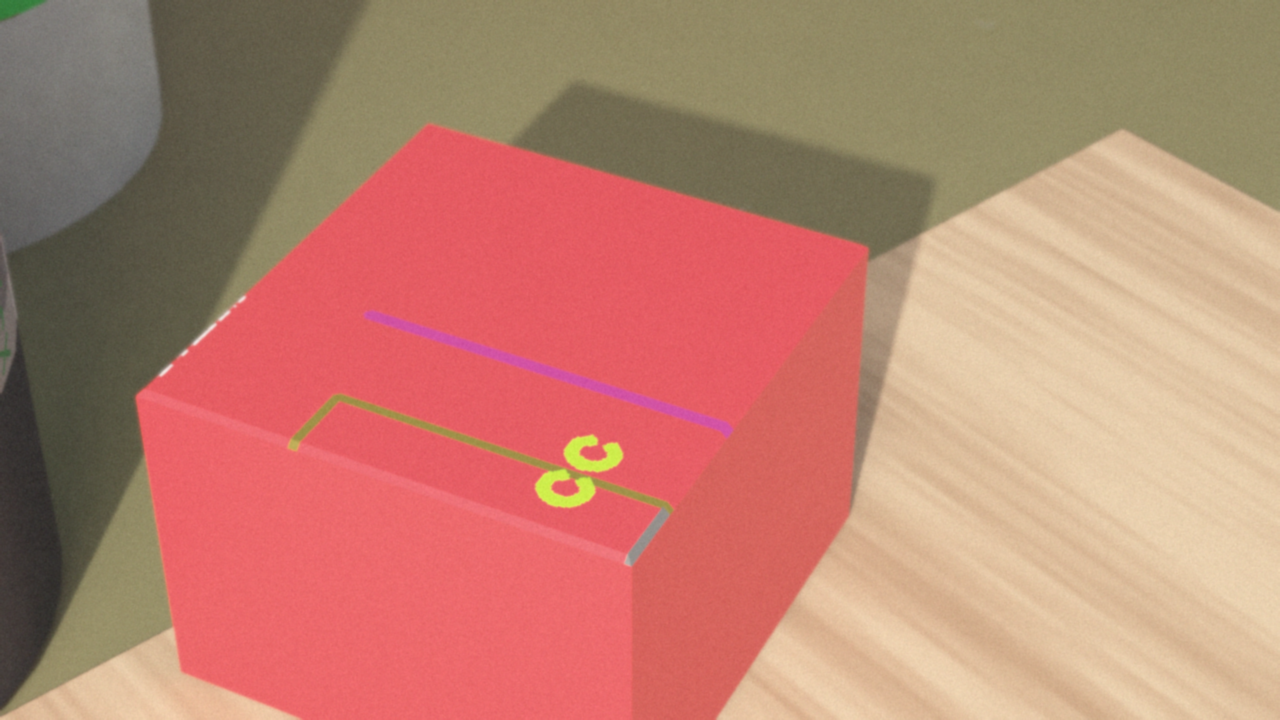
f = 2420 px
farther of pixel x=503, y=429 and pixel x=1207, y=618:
pixel x=1207, y=618
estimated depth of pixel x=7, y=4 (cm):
36
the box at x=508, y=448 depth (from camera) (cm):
27
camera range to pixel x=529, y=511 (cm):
26
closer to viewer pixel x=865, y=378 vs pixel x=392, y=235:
pixel x=392, y=235
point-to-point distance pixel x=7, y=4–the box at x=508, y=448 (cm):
14
